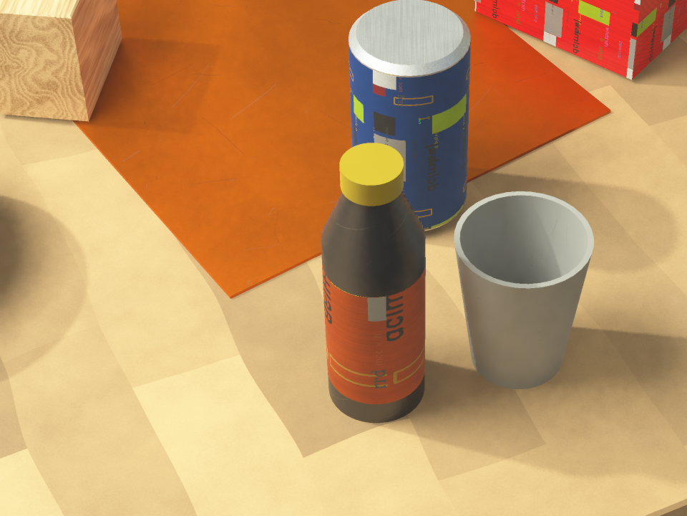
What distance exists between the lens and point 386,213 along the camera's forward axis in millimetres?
829

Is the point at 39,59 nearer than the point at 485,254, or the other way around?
the point at 485,254

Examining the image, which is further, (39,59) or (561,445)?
(39,59)

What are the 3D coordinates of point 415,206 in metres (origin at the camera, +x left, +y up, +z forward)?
(-0.041, 0.029, 0.994)

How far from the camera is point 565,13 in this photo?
1109 mm

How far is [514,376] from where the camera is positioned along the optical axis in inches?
36.25

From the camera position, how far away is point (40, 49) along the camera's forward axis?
1056 mm

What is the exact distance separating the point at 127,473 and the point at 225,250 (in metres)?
0.164

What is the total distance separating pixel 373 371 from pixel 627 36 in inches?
12.60

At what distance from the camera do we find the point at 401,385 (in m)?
0.900

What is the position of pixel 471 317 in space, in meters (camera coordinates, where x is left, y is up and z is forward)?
(-0.066, -0.030, 0.904)

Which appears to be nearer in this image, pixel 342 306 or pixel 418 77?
pixel 342 306

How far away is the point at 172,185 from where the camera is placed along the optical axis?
41.26 inches

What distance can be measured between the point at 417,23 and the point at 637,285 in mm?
190

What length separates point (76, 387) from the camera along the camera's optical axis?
93.9cm

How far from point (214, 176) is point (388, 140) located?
137mm

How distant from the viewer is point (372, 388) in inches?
35.29
